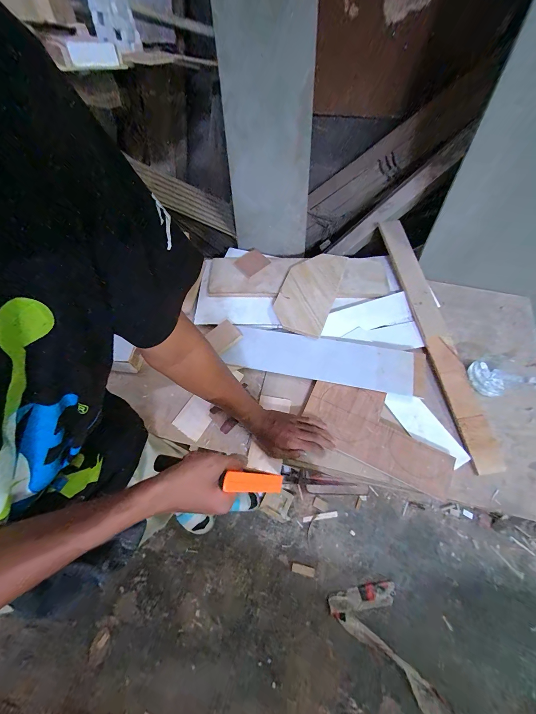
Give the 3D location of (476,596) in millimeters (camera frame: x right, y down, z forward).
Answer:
(780, 900, 1007)

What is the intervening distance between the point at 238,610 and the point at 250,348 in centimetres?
110.5

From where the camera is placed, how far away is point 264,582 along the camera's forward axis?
3.602 feet

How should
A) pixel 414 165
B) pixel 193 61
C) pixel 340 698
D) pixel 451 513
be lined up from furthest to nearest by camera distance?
pixel 451 513, pixel 340 698, pixel 414 165, pixel 193 61

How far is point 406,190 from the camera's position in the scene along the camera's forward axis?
763 mm

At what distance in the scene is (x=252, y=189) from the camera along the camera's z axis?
0.819 metres

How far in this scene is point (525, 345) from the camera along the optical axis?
0.631 m

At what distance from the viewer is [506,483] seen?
51.5 cm

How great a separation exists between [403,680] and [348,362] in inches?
46.10

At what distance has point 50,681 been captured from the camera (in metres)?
0.982

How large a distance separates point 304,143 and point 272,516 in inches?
53.53

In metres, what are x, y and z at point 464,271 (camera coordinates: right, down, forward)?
(0.727, -0.319, 0.996)

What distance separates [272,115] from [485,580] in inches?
67.78

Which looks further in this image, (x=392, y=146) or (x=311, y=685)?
(x=311, y=685)

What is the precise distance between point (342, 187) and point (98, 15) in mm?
800

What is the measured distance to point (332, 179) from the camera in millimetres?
1001

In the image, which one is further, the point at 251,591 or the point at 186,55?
the point at 251,591

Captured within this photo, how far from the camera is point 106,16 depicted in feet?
1.408

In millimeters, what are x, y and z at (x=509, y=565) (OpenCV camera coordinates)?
(943, 813, 1049)

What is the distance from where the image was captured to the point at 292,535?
1.165 m

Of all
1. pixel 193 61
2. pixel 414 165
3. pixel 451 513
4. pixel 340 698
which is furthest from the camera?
pixel 451 513

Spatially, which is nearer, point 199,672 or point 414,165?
point 414,165

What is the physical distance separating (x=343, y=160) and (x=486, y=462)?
3.349 feet
